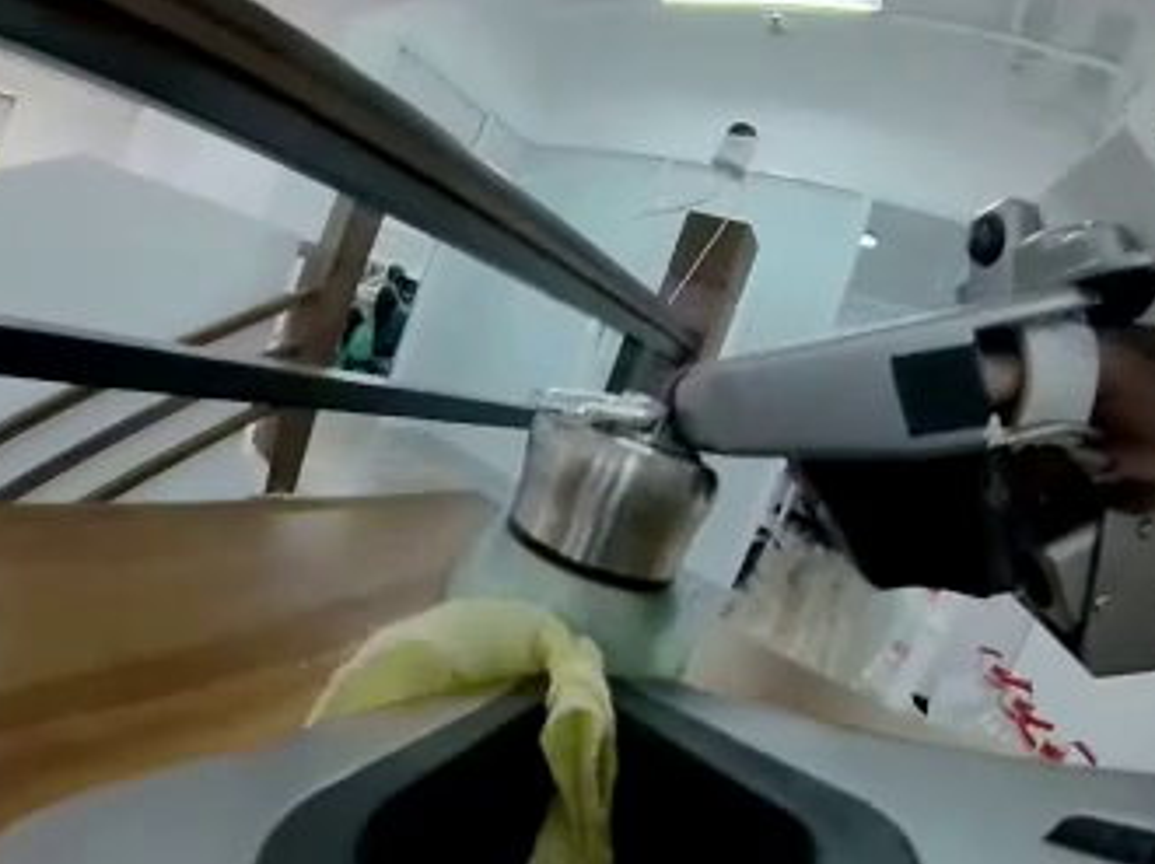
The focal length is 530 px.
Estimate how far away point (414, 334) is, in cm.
385.3
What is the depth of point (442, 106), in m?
3.228
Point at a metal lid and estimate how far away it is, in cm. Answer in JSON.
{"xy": [614, 491], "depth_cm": 12.6}
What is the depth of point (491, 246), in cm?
51.7
